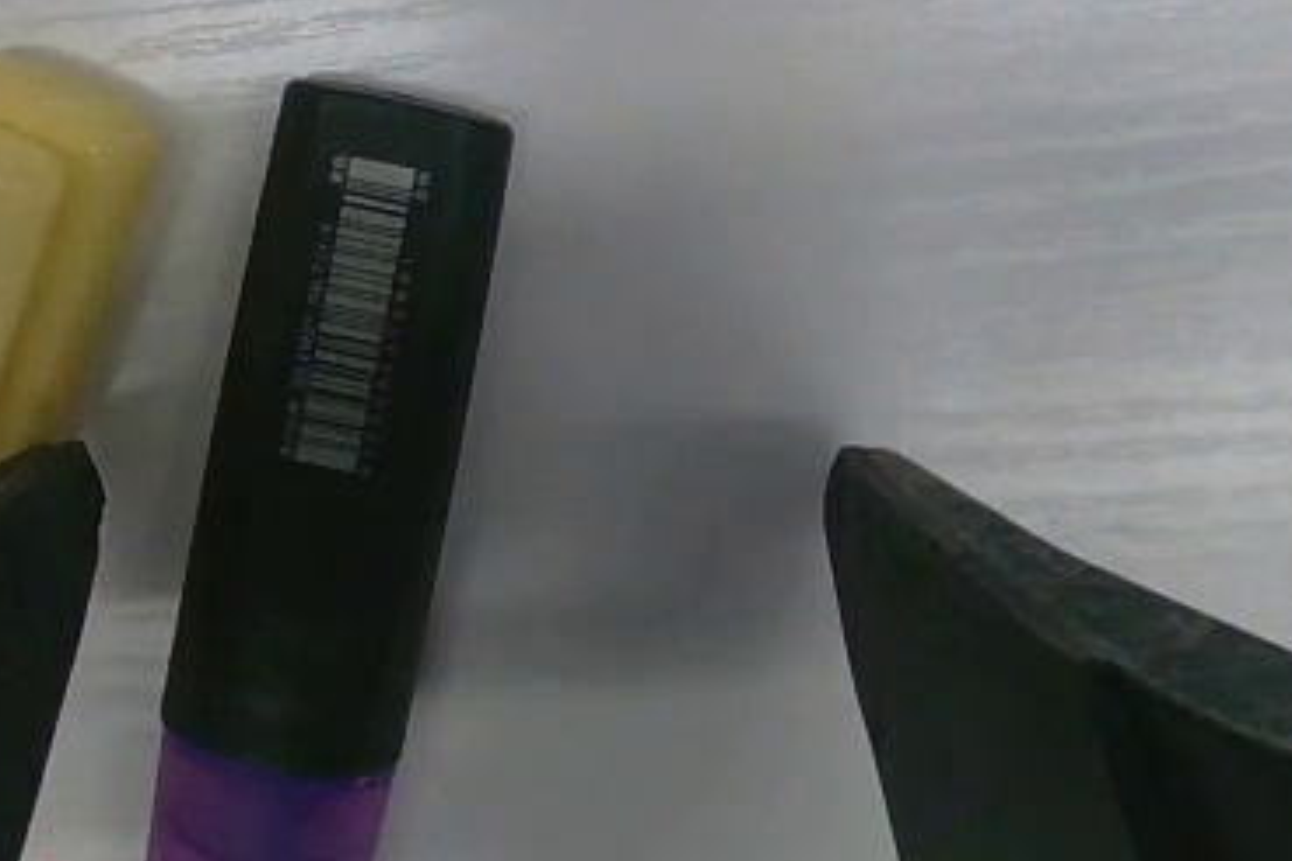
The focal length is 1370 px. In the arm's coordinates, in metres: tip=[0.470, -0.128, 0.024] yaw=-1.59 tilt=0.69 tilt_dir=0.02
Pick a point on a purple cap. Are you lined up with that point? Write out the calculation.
Purple cap: pixel (260, 859)
Where the gripper would land if lowered vertically: (460, 469)
Gap right in the picture ≈ -0.021 m
Gap up in the picture ≈ -0.040 m
Picture right, in the arm's axes = (cos(yaw), sin(yaw)) = (cos(-1.59), sin(-1.59)) = (-0.019, -1.000)
Picture up, in the arm's axes = (-sin(yaw), cos(yaw)) = (1.000, -0.019)
Move = gap right × picture right + gap up × picture up = -0.021 × (-0.019, -1.000) + (-0.040) × (1.000, -0.019) = (-0.040, 0.022) m
Goal = tip + move = (0.470, -0.128) + (-0.040, 0.022) = (0.430, -0.106) m
Length of the move = √((-0.040)² + 0.022²) = 0.046 m
Lined up (within 0.02 m)? 0.046 ≥ 0.02, so no
